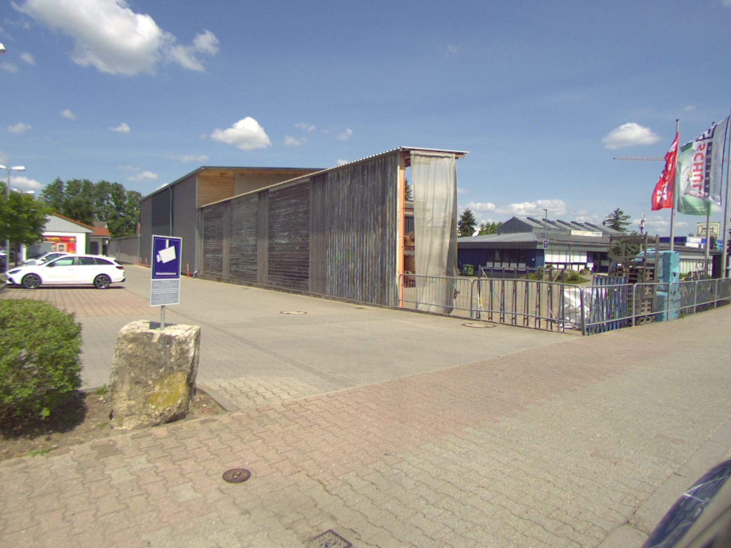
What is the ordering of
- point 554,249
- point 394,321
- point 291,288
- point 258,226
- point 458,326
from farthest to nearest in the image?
1. point 554,249
2. point 258,226
3. point 291,288
4. point 394,321
5. point 458,326

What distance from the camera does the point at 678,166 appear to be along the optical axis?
74.0 feet

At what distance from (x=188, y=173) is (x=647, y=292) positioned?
95.5ft

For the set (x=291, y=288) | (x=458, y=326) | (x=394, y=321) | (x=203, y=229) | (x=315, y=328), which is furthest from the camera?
(x=203, y=229)

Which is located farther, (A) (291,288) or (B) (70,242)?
(B) (70,242)

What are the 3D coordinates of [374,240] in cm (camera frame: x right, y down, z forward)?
(28, -109, 1559)

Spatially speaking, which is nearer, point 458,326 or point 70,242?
point 458,326

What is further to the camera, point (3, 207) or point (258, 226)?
point (258, 226)

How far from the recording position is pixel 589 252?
5137 cm

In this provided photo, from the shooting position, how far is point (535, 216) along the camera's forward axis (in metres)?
61.8

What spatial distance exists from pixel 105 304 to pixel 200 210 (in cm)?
1978

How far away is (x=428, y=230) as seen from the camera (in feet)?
48.1

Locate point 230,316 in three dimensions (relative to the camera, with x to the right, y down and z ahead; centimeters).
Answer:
(-340, 103, 1128)

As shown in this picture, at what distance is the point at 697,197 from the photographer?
2338 cm

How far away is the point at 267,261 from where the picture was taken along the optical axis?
22.7 meters

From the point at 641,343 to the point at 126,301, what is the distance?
46.2 ft

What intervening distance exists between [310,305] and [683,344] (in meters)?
9.81

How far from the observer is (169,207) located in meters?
38.1

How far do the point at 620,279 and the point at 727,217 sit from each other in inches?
488

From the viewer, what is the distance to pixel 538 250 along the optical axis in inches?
1871

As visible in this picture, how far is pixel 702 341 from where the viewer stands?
31.2 ft

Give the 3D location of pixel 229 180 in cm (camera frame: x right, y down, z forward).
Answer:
(-1022, -676, 3358)

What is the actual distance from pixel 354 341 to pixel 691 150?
76.3 feet
